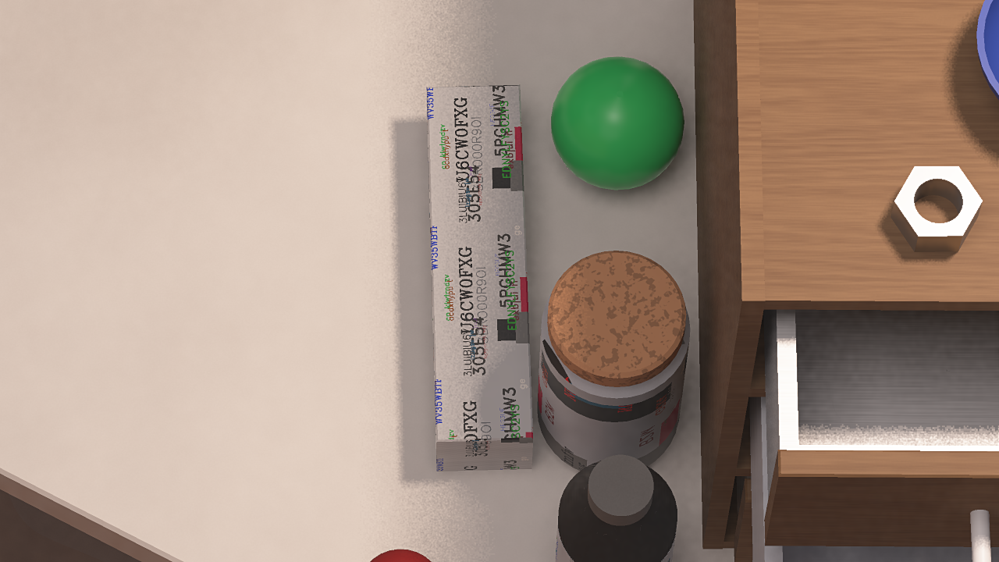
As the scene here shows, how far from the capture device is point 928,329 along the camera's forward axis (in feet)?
6.153

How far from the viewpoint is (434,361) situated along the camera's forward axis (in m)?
2.053

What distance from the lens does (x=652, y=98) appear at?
6.841 feet

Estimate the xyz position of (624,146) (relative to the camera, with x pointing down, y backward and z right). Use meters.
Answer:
(-0.066, -2.082, 0.062)

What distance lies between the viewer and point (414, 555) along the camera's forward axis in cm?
202.0

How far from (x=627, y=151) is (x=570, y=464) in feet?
0.515

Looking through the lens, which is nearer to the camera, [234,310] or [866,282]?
[866,282]

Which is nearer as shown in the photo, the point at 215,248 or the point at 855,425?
the point at 855,425

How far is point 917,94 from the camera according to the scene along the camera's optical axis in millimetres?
1813

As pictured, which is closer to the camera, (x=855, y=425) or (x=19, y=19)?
(x=855, y=425)

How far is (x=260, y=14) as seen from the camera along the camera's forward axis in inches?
85.50

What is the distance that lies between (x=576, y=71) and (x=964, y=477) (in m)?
0.426

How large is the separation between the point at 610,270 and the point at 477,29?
23.9cm

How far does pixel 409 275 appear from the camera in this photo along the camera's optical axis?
6.939 ft

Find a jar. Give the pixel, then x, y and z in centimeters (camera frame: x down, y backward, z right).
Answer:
(612,360), at (3.7, -195.7, 5.2)

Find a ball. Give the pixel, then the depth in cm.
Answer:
(617, 122), 207.9 cm

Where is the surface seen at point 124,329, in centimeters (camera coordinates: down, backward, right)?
(2.4, -210.2, -18.6)

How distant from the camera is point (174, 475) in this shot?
81.58 inches

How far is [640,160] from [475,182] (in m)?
0.082
